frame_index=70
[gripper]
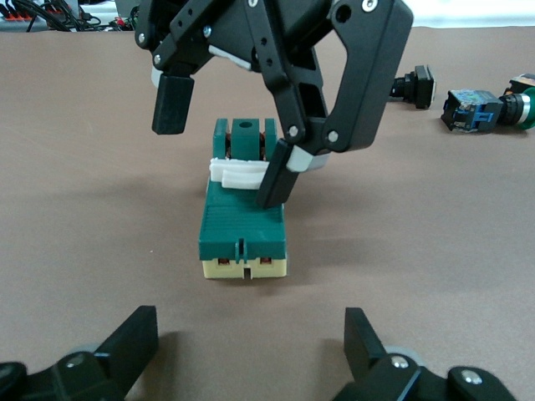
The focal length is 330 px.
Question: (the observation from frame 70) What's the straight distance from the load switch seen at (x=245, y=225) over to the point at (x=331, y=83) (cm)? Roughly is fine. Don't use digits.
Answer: thirty-two centimetres

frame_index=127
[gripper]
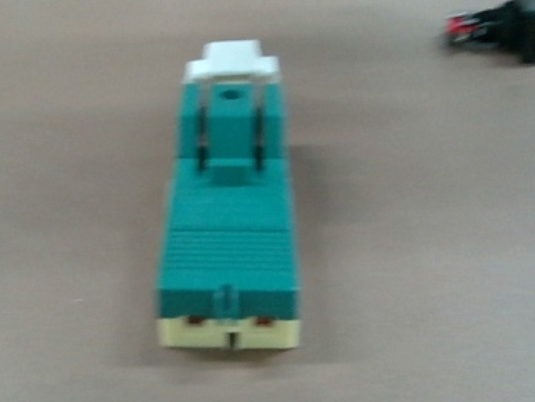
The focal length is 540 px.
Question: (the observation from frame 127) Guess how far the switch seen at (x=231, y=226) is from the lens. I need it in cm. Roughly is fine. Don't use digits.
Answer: eighteen centimetres

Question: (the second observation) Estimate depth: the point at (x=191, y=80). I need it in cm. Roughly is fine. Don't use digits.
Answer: twenty-three centimetres

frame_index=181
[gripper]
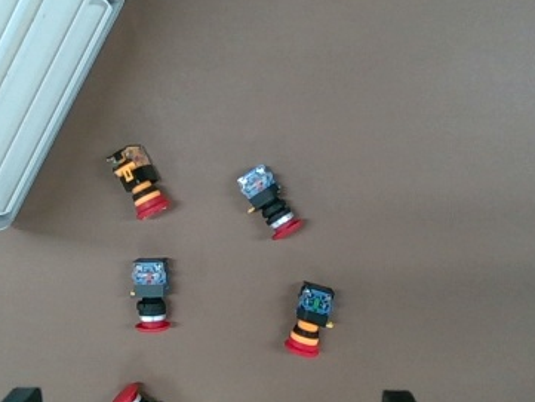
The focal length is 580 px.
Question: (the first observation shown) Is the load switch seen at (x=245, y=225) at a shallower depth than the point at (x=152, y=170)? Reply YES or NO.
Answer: YES

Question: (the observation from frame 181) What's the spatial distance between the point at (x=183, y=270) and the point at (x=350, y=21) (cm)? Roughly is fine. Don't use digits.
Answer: thirty-two centimetres

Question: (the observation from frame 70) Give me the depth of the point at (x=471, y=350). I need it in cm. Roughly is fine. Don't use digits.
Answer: fifteen centimetres

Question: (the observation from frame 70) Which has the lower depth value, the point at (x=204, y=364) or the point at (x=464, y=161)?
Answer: the point at (x=204, y=364)

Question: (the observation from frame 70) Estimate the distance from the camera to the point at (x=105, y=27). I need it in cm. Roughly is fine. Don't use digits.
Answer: sixty-seven centimetres

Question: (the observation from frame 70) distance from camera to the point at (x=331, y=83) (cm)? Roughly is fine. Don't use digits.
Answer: forty-two centimetres

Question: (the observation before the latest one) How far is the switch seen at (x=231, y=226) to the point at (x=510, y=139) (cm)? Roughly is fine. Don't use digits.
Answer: eighteen centimetres

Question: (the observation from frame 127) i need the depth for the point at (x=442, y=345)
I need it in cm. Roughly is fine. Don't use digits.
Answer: eighteen centimetres

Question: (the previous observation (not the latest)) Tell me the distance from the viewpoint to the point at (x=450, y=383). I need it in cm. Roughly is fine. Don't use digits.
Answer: seventeen centimetres

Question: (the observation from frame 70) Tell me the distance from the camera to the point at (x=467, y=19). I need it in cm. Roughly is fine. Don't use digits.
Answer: seventy-three centimetres

